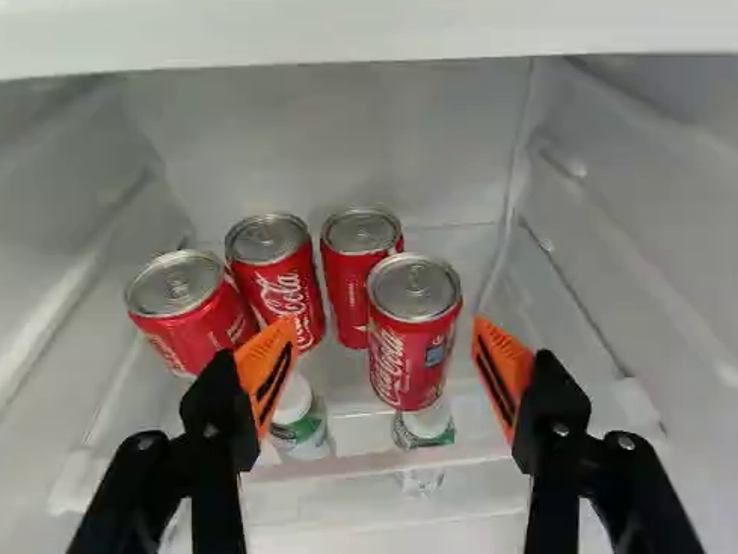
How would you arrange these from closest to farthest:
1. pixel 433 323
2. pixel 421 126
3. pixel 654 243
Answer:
pixel 433 323
pixel 654 243
pixel 421 126

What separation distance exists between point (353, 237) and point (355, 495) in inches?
11.13

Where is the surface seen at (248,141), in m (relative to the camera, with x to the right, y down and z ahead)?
(-0.118, -0.133, 0.355)

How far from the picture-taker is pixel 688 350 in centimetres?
21.0

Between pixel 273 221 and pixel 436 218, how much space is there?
0.224 metres

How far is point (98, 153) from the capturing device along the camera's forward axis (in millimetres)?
280

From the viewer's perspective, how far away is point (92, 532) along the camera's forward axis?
0.094m

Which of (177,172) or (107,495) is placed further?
(177,172)

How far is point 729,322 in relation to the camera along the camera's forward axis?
18.3cm

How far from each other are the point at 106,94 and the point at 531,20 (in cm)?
34.0

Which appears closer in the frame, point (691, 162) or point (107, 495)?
point (107, 495)

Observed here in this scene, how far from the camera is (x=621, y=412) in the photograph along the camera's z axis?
0.253 meters

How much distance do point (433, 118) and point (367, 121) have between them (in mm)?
65

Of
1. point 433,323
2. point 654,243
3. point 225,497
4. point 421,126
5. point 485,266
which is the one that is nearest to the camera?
point 225,497

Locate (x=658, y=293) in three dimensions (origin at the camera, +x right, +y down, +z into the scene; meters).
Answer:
(0.191, 0.011, 0.228)

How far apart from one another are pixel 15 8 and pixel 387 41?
0.070m

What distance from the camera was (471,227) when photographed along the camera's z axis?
0.428 meters

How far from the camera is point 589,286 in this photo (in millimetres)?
302

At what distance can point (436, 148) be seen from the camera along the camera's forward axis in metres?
0.367

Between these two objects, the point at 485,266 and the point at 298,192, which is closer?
the point at 298,192

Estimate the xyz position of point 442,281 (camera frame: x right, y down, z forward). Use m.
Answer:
(0.043, 0.003, 0.206)

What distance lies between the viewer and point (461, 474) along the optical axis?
1.244 ft

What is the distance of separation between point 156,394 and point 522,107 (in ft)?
1.420
